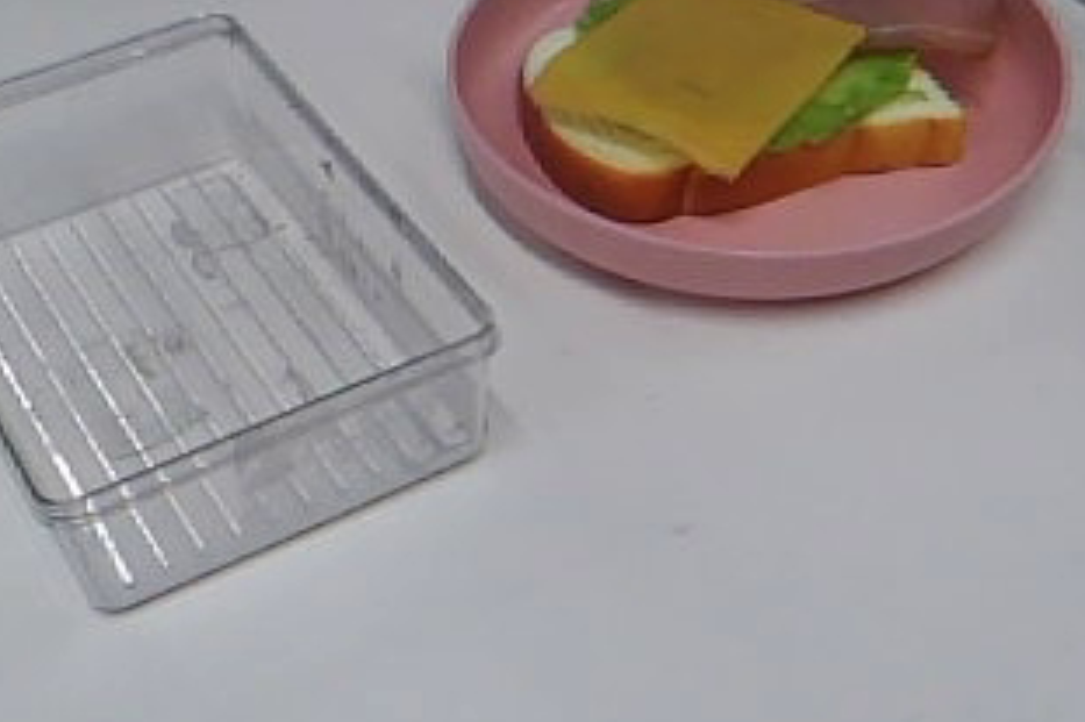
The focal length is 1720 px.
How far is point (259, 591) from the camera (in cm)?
47.3
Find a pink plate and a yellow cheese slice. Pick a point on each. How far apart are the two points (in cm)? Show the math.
Pink plate: pixel (863, 231), depth ≈ 56.3 cm
Yellow cheese slice: pixel (699, 68), depth ≈ 57.7 cm
Difference in the image plane ≈ 7.8 cm
Depth difference = 57.7 - 56.3 = 1.4 cm
Total distance = √(difference in the image plane² + depth difference²) = √(7.8² + 1.4²) = 7.9 cm
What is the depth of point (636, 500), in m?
0.492
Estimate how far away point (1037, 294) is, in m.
0.547
